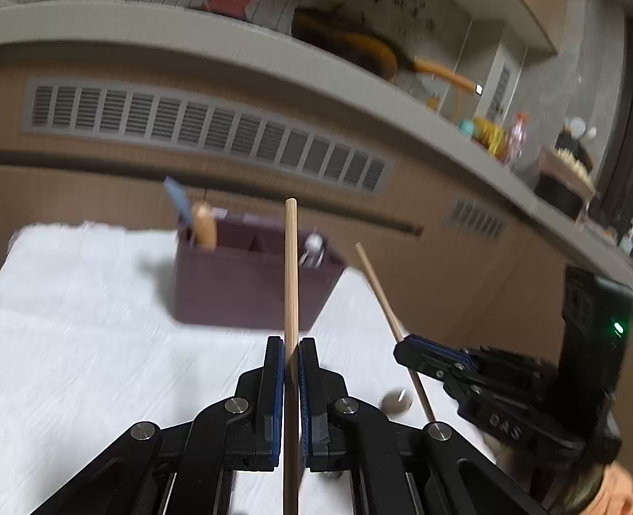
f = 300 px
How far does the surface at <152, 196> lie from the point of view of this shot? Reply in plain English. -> 38.1 centimeters.
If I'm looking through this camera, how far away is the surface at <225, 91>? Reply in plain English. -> Maybe 34.1 centimeters.
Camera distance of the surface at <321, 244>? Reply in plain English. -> Depth: 38.2 centimeters.
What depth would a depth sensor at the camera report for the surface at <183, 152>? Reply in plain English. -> It's 36.3 centimeters away.
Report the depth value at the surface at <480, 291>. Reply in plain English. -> Depth: 86.5 centimeters.
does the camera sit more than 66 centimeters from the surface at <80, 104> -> no
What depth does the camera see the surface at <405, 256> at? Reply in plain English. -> Maybe 64.2 centimeters.
